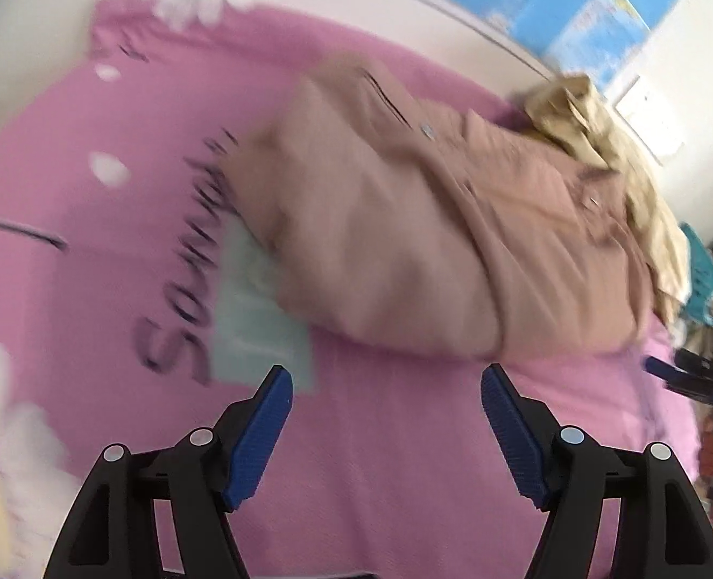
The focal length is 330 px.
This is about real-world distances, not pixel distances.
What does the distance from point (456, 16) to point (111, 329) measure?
454 mm

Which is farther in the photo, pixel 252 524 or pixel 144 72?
pixel 144 72

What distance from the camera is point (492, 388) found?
0.320 feet

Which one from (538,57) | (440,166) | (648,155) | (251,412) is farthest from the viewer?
(648,155)

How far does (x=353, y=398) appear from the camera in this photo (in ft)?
0.506

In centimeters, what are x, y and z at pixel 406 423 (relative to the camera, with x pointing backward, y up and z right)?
(-15.7, -6.8, 2.4)

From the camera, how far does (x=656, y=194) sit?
12.31 inches

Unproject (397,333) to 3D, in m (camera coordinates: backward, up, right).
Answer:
(-0.147, -0.020, 0.018)

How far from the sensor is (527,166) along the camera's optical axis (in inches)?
11.08

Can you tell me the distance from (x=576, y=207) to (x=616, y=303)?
0.146 metres

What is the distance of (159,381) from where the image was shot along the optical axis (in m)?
0.120

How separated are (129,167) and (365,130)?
0.158 m

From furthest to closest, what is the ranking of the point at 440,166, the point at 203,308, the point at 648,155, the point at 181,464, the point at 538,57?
the point at 648,155, the point at 538,57, the point at 440,166, the point at 203,308, the point at 181,464

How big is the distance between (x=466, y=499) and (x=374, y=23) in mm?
461

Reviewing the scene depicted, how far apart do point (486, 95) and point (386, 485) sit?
463mm

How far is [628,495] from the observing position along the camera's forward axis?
0.048 metres

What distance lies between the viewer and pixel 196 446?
70 millimetres

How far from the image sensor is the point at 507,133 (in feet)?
0.986

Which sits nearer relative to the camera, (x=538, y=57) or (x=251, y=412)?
(x=251, y=412)

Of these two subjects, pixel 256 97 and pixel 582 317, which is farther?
pixel 256 97

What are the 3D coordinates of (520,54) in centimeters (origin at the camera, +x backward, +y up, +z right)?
(-32.5, 32.5, 21.6)

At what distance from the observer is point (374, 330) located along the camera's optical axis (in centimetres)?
14.4

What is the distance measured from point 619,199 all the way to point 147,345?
0.479m
